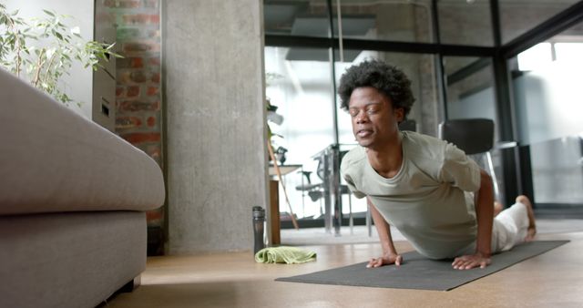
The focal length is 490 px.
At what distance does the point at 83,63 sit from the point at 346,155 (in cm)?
140

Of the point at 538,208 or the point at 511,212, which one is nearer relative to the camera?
the point at 511,212

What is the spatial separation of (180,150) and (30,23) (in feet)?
3.62

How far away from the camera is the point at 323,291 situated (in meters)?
1.48

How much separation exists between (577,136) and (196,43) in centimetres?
500

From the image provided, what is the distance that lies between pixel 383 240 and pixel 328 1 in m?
5.22

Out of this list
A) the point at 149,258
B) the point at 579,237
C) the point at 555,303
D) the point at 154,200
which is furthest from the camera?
the point at 579,237

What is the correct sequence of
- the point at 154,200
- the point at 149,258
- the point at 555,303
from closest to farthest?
the point at 555,303
the point at 154,200
the point at 149,258

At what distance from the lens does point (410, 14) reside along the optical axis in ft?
23.8

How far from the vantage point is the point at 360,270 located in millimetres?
1939

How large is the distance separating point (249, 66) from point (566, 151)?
4.77 metres

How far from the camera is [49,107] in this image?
78 centimetres

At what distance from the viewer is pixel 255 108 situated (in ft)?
10.6

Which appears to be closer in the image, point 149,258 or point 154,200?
point 154,200

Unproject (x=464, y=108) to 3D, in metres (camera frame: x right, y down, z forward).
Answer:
(2.57, -0.67, 7.22)

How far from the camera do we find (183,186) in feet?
10.0

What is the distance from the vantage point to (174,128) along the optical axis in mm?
3115

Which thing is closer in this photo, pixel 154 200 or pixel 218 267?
pixel 154 200

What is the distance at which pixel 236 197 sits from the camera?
3.11m

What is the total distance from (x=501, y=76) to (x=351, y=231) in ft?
13.7

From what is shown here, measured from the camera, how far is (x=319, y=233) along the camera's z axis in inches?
192

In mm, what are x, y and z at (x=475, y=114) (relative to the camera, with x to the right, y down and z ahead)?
(2774, -596, 7305)

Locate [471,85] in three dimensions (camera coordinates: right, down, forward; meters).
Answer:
(2.70, -1.03, 7.29)
